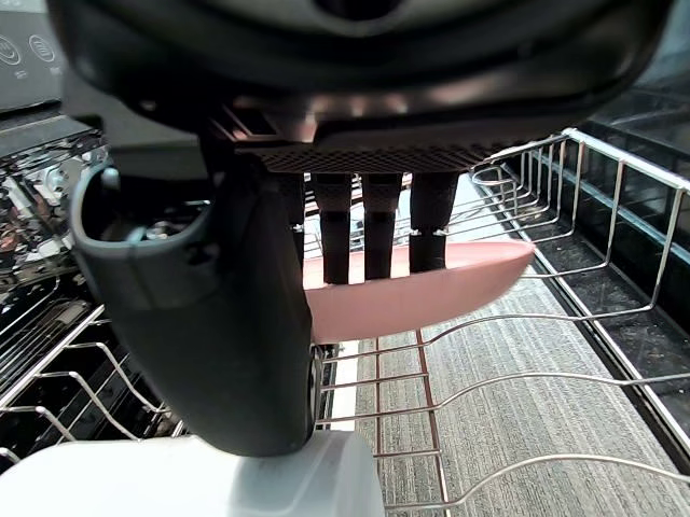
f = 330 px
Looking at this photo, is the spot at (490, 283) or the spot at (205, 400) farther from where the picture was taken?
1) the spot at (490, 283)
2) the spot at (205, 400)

1) the spot at (490, 283)

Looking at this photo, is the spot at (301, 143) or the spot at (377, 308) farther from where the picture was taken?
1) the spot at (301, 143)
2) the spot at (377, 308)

2) the spot at (377, 308)

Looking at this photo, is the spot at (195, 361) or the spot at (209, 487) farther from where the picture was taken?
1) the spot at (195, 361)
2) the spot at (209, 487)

2) the spot at (209, 487)

